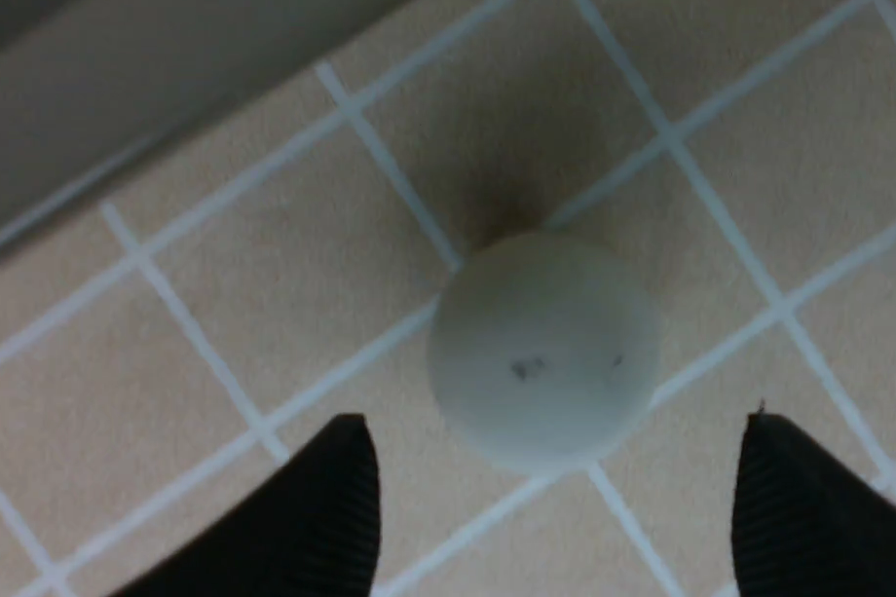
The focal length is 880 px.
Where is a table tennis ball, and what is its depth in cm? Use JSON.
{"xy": [544, 332], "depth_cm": 13.1}
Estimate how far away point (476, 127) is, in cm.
16.8
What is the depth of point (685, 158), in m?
0.170
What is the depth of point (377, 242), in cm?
16.8
